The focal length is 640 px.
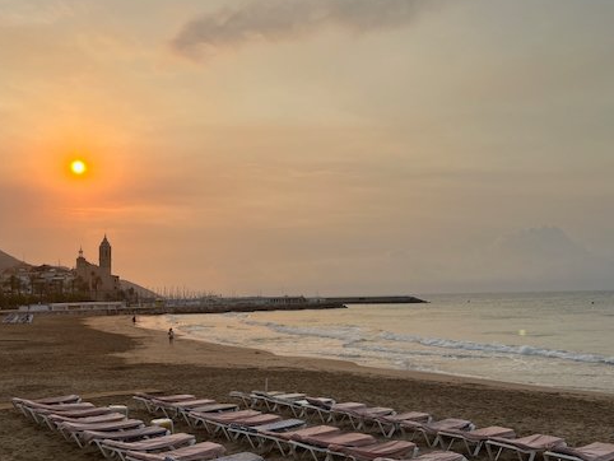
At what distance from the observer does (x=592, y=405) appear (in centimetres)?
1459

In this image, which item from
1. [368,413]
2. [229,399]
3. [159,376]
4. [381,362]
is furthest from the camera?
[381,362]

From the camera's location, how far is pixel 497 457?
9.06 metres

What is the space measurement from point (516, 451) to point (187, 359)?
17785 mm

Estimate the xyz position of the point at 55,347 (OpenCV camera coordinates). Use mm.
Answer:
(-12542, 5825, 31485)

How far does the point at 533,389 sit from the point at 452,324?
156 ft

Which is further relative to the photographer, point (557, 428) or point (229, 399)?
point (229, 399)

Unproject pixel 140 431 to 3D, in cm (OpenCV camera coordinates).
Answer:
(-243, 293, 921)

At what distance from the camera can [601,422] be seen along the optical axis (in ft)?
40.8

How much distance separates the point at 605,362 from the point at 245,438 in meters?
22.8

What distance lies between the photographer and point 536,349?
33.4m

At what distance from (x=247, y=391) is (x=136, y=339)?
2547 centimetres

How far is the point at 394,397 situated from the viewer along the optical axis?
14768mm

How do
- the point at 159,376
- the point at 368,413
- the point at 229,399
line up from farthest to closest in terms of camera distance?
1. the point at 159,376
2. the point at 229,399
3. the point at 368,413

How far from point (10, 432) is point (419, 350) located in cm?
2565

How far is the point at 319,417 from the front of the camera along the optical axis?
12126 mm

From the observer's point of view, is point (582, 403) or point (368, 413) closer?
point (368, 413)

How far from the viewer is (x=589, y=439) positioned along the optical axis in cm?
1080

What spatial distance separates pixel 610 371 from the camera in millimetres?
24866

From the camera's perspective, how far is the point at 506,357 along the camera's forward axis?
30.3m

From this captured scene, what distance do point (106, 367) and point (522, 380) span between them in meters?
14.1

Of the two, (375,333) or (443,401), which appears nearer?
(443,401)

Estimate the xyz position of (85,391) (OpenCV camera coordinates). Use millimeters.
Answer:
(-5319, 3885, 15181)
